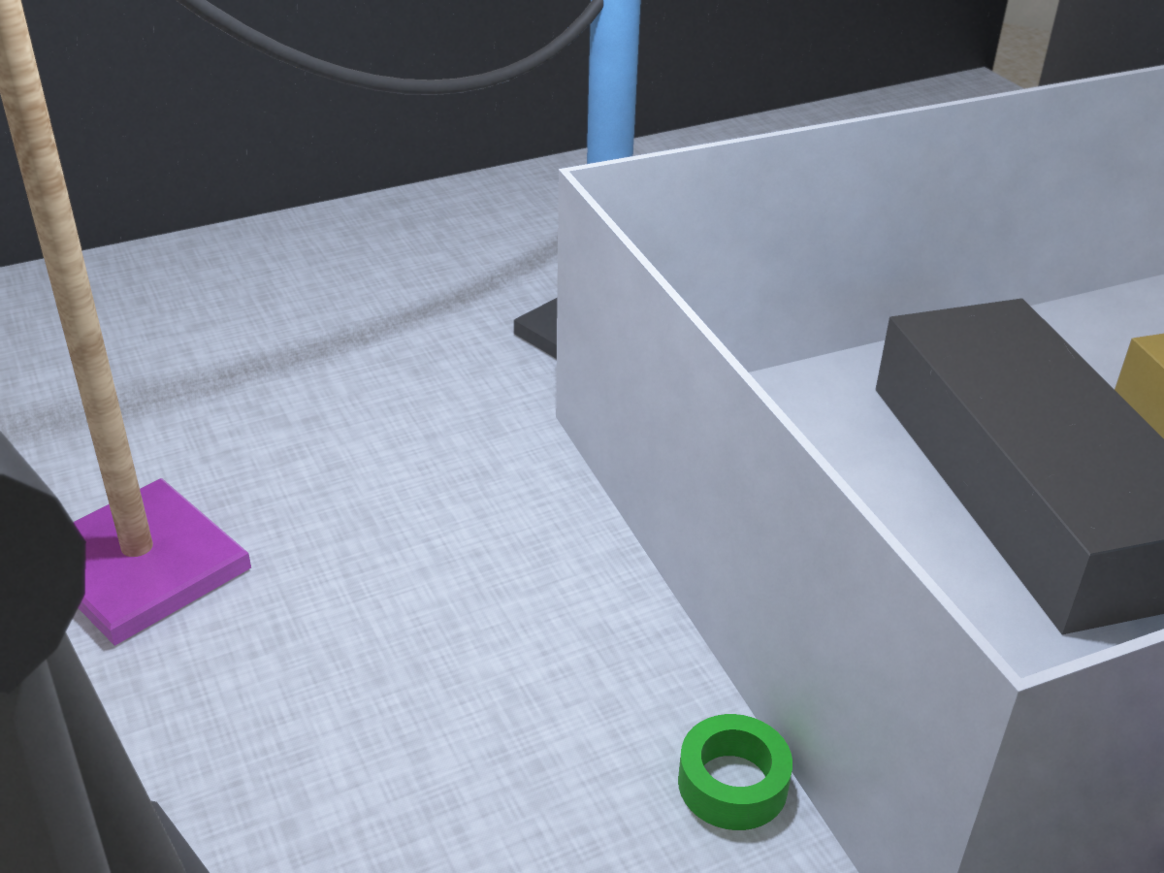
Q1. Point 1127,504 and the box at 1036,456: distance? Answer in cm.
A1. 5.3 centimetres

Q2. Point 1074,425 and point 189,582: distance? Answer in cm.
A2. 48.5 centimetres

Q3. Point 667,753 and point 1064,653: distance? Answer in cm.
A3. 21.5 centimetres

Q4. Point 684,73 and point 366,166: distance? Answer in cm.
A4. 29.0 centimetres

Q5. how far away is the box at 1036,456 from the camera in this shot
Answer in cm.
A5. 70.5 centimetres

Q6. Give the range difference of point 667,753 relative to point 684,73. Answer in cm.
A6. -50.8 centimetres

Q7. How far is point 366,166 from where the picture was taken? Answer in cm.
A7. 103.9 centimetres

